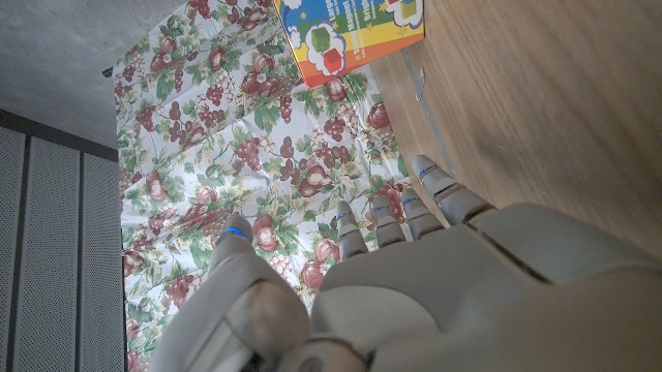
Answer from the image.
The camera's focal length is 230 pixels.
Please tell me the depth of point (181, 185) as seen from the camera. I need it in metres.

Approximately 0.673 m.

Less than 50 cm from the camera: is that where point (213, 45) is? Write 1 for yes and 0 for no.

0

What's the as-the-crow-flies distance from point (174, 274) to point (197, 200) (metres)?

Just about 0.192 m.

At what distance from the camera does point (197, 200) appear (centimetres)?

It's roughly 67.4 cm from the lens.

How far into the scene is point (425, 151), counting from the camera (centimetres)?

The camera is 34.3 cm from point (425, 151).

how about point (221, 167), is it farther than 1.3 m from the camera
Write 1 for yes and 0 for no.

0

